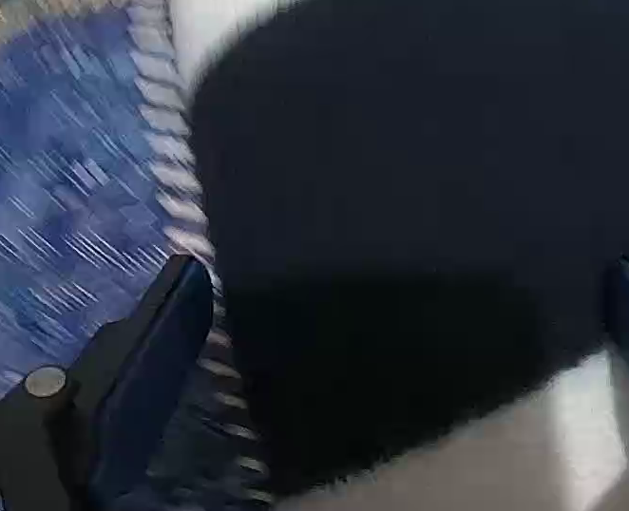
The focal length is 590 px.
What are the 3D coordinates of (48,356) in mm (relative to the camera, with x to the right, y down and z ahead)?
(-82, 35, 168)

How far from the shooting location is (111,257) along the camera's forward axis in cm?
17.2

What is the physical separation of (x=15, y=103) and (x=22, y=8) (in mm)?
82

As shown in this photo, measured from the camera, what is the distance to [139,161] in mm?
177

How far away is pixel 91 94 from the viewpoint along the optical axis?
0.606 ft

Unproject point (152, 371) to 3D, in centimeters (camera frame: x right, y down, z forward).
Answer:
(-2.7, 2.1, 9.6)

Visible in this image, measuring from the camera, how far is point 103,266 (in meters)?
0.172

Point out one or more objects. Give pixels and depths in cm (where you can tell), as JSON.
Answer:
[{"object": "wide navy band", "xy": [502, 143]}, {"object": "patchwork bedspread", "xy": [9, 162], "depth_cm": 18.1}]

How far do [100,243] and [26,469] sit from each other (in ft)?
0.374

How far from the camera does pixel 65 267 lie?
0.173 m

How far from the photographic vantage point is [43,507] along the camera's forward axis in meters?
0.062

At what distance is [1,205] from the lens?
178mm

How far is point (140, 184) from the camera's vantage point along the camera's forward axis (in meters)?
0.175
